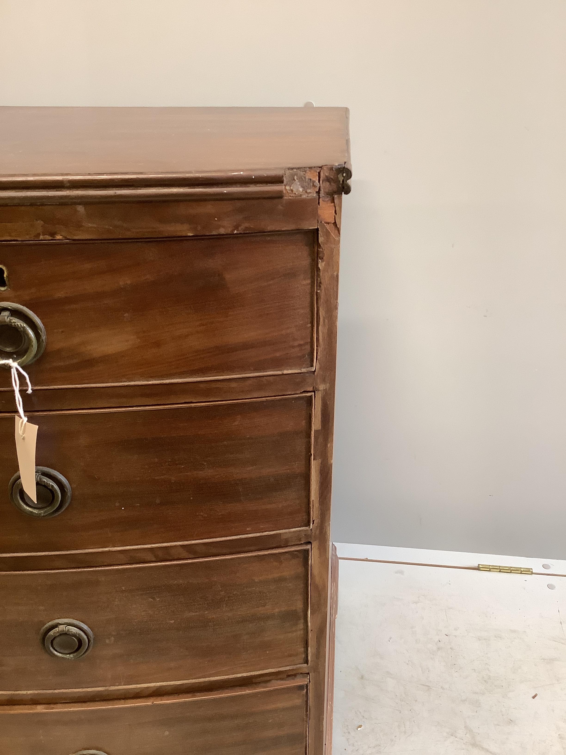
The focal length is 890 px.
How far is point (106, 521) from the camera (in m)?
0.82
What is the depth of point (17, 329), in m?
0.73
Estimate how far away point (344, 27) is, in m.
1.09
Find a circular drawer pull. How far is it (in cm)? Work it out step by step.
Location: (45, 493)
Endpoints: (10, 494), (70, 492)
Size in the image = sqrt((70 - 10)^2 + (494 - 492)^2) = 60 px
Actual size: about 5.4 cm
Distance = focal length * actual size / size in the image = 890 * 5.4 / 60 = 80.1 cm
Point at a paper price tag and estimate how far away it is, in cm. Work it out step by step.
Location: (27, 457)
Endpoints: (20, 417), (34, 503)
Size in the image = sqrt((34 - 20)^2 + (503 - 417)^2) = 87 px
Actual size: about 7.3 cm
Distance = focal length * actual size / size in the image = 890 * 7.3 / 87 = 74.7 cm
